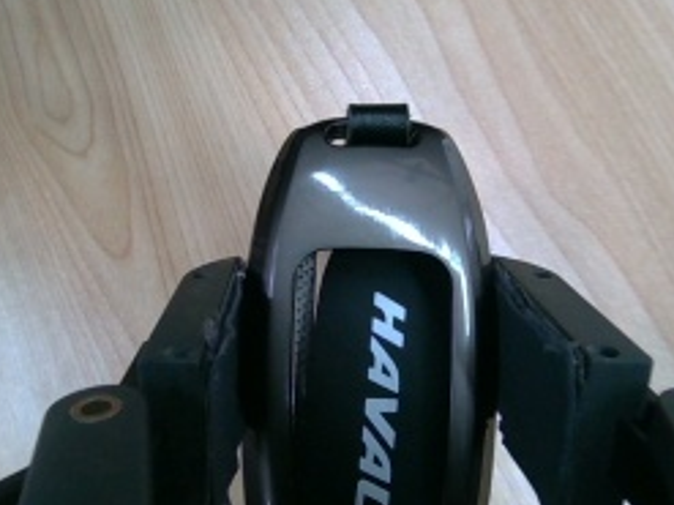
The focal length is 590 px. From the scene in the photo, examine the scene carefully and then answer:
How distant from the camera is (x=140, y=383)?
0.068 m

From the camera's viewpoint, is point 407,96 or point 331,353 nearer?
point 331,353

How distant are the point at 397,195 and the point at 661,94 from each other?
137mm

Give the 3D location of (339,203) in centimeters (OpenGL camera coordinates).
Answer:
(0.0, 0.7, -8.4)

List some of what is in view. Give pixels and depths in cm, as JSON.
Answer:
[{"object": "black HAVAL key fob", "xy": [380, 353], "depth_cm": 8.3}]

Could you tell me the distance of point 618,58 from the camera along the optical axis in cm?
18.5

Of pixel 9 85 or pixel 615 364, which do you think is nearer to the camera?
pixel 615 364

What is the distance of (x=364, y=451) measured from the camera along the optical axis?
83 millimetres

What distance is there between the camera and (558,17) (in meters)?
0.188

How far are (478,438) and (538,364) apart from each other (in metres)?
0.015

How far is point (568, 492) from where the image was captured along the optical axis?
0.236 ft

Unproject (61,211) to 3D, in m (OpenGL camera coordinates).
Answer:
(-0.086, 0.013, -0.181)

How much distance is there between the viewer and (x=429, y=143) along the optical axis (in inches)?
3.48

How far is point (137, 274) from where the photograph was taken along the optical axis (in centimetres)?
17.5

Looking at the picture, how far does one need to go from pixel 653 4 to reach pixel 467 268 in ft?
0.502

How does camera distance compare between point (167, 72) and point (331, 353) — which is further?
point (167, 72)

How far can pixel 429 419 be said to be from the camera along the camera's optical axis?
82 millimetres

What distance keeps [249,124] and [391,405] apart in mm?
124
